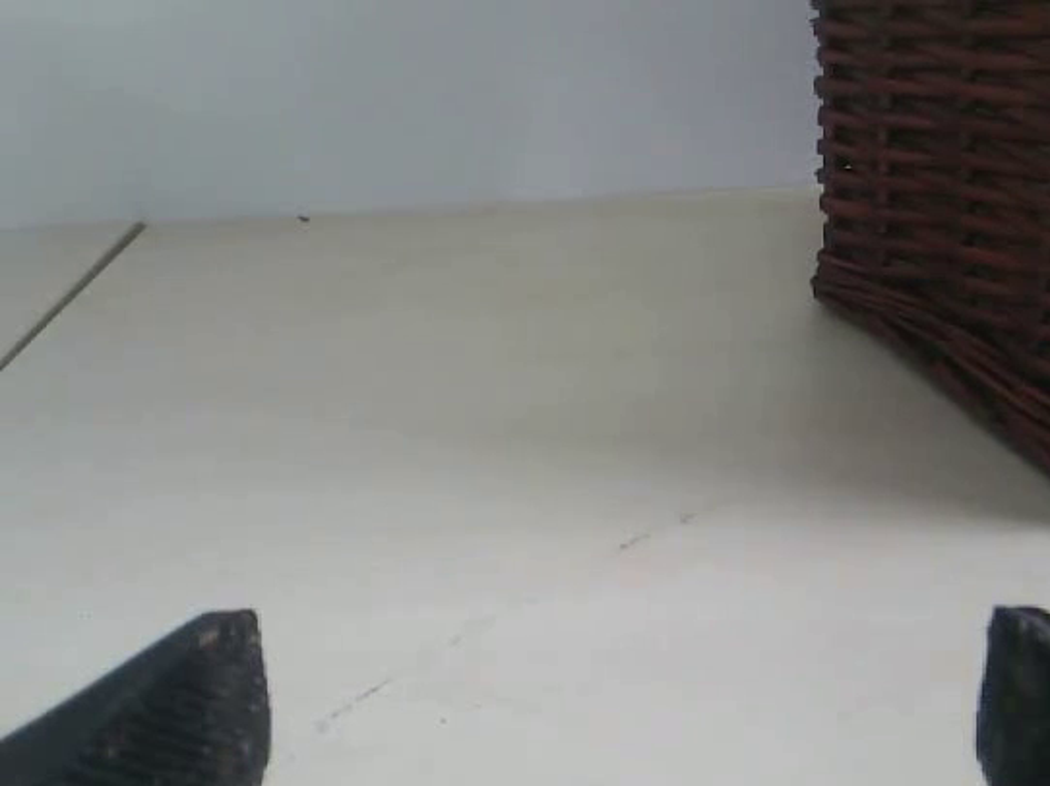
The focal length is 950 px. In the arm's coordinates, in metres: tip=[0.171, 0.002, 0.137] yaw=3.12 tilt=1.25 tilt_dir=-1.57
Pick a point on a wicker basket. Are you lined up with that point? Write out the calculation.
Wicker basket: at (1031, 155)
Going straight down, the gripper lands: below the picture
Offset right in the picture ≈ 0.156 m
Offset up in the picture ≈ 0.287 m
Picture right, in the arm's axes = (cos(yaw), sin(yaw)) = (cos(3.12), sin(3.12)) = (-1.000, 0.022)
Picture up, in the arm's axes = (-sin(yaw), cos(yaw)) = (-0.022, -1.000)
Move = offset right · picture right + offset up · picture up = 0.156 · (-1.000, 0.022) + 0.287 · (-0.022, -1.000) = (-0.162, -0.284) m
New position = tip + move = (0.171, 0.002) + (-0.162, -0.284) = (0.009, -0.282) m
Distance to move = √((-0.162)² + (-0.284)²) = 0.327 m
Lined up (within 0.02 m)? 0.327 ≥ 0.02, so no
